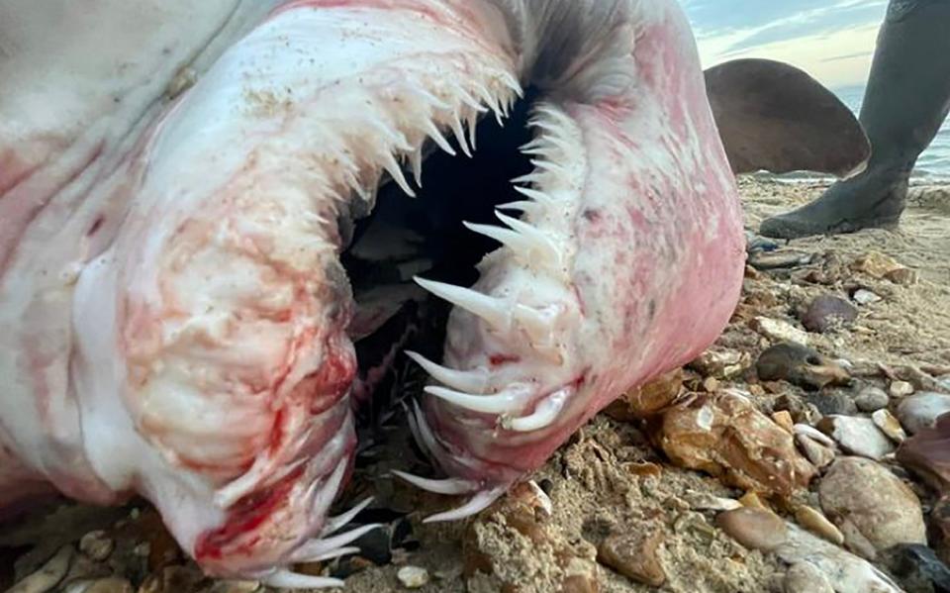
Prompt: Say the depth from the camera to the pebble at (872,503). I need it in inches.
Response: 19.2

